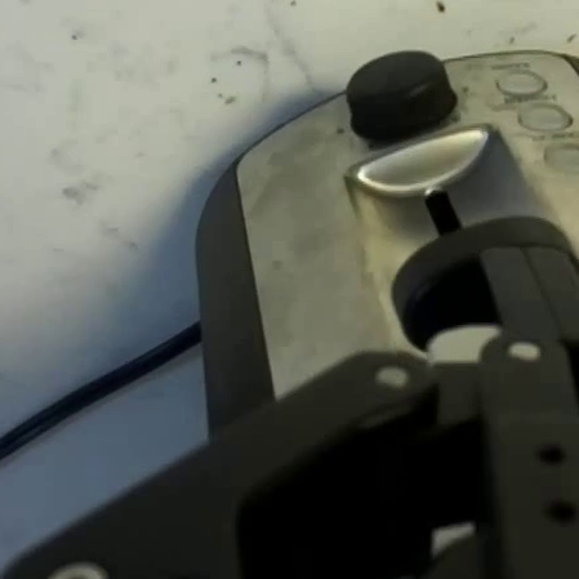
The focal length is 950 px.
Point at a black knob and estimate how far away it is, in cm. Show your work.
Location: (401, 94)
Opposite edges: (350, 113), (449, 77)
Apparent span = √((449 − 350)² + (113 − 77)²) = 105 px
Physical span ≈ 2.8 cm
Depth = focal length × physical span ÷ apparent span = 950 × 2.8 ÷ 105 = 25.3 cm
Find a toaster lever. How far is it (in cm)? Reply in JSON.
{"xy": [423, 279], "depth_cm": 20.0}
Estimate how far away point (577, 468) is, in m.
0.094
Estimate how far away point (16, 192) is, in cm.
29.1
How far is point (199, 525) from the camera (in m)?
0.092
